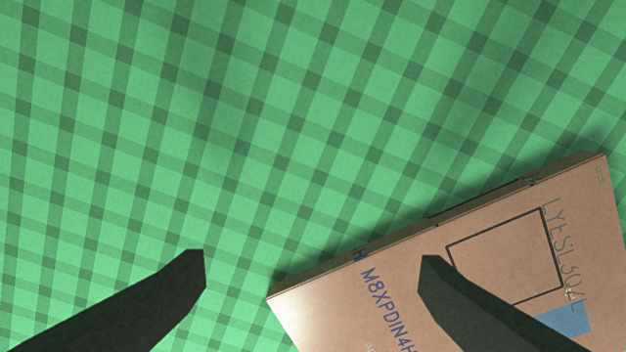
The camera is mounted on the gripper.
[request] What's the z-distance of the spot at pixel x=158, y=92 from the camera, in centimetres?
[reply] 12.7 cm
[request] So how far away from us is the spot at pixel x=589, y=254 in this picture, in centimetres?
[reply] 13.5 cm
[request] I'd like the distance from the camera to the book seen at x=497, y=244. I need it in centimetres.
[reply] 13.4 cm
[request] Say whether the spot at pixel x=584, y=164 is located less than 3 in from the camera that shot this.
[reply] no
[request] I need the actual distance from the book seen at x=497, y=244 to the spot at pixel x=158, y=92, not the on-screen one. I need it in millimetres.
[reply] 210 mm
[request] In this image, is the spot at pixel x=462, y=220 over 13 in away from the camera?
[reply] no
